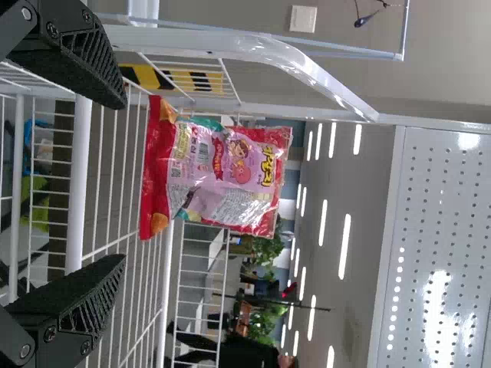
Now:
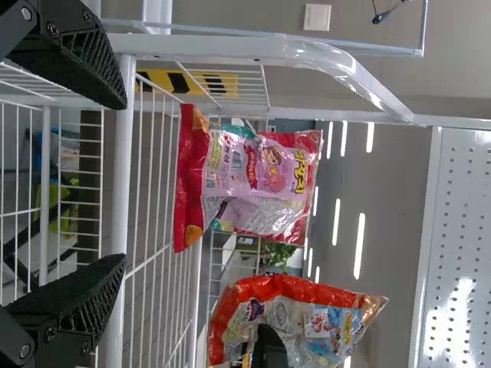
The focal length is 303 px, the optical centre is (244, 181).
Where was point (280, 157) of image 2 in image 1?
[247, 150]
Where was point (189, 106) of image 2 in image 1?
[157, 98]
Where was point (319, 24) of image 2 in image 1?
[305, 26]
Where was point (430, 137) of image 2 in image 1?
[394, 136]
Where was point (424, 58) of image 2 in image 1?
[405, 63]
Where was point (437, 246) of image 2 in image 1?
[398, 240]
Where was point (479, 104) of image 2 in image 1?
[456, 109]
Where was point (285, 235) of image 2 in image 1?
[253, 227]
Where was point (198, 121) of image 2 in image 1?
[165, 112]
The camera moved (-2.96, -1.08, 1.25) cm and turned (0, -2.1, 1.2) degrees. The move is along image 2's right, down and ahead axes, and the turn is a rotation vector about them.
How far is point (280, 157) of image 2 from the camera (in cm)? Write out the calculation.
Same point in image 1: (247, 150)
Lens distortion: small
Without the rotation = (247, 150) rotated by (0, 2.1, -1.2) degrees = (257, 150)
Disparity in x = 257 − 280 = -23 px
Pixels from centre = 257 − 244 = 13 px
Depth = (focal length × move right − pixels from centre × move ahead) ÷ disparity = (303 × (-2.96) − 13 × 1.25) ÷ (-23) = (-896.88 − 16.25) ÷ (-23) = -913.13 ÷ (-23) = 39.7 cm
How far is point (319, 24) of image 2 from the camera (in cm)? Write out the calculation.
Same point in image 1: (305, 26)
Lens distortion: small
Without the rotation = (305, 26) rotated by (0, 2.1, -1.2) degrees = (313, 23)
Disparity in x = 313 − 319 = -6 px, too small to triangulate
Estimated depth ≈ 142.2 cm
